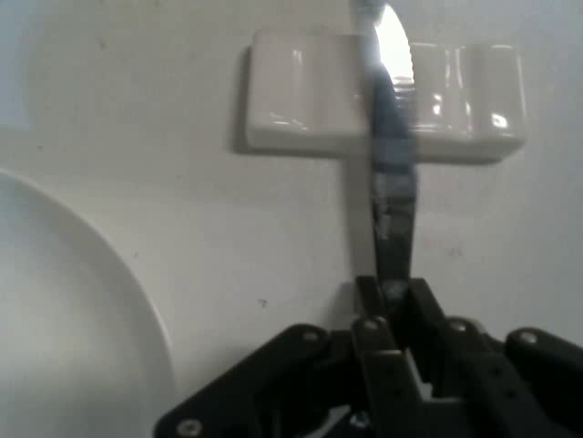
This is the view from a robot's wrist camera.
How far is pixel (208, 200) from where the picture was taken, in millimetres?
200 mm.

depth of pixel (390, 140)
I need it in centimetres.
18.8 cm.

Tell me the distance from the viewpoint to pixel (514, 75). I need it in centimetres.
19.7 cm.

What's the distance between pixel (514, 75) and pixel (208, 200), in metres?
0.118 m.

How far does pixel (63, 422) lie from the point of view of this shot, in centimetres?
18.1 cm.

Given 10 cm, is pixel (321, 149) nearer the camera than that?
No.

